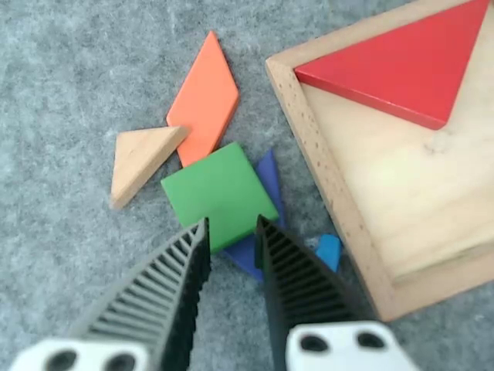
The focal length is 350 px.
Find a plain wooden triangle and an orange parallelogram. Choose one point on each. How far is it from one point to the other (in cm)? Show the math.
Plain wooden triangle: at (139, 158), depth ≈ 15.3 cm
Orange parallelogram: at (204, 100), depth ≈ 15.7 cm
Difference across the image ≈ 3.9 cm
Depth difference = 15.7 - 15.3 = 0.4 cm
Straight-line distance = √(difference across the image² + depth difference²) = √(3.9² + 0.4²) = 3.9 cm
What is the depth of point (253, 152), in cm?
15.8
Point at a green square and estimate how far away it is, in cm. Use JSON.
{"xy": [218, 193], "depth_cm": 13.7}
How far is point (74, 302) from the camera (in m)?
0.149
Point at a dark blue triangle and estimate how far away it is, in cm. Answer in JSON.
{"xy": [269, 178], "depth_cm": 14.7}
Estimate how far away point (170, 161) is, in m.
0.159
